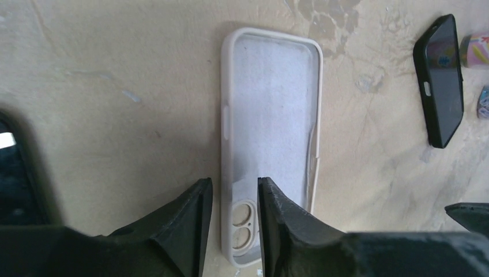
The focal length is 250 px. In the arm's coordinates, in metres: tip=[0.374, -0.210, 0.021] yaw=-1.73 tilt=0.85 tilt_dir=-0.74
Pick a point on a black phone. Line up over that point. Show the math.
Black phone: at (441, 81)
Spot straight below the gripper: (226, 177)
Gap right in the picture ≈ 0.270 m
Gap up in the picture ≈ 0.073 m
Picture right, in the arm's axes = (cos(yaw), sin(yaw)) = (cos(-1.73), sin(-1.73)) = (-0.159, -0.987)
Picture up, in the arm's axes = (-sin(yaw), cos(yaw)) = (0.987, -0.159)
Move = gap right · picture right + gap up · picture up = 0.270 · (-0.159, -0.987) + 0.073 · (0.987, -0.159) = (0.029, -0.278) m
New position = tip + move = (0.374, -0.210) + (0.029, -0.278) = (0.403, -0.488) m
Length of the move = √(0.029² + (-0.278)²) = 0.280 m
Lined up before the move (within 0.02 m)? 0.280 ≥ 0.02, so no
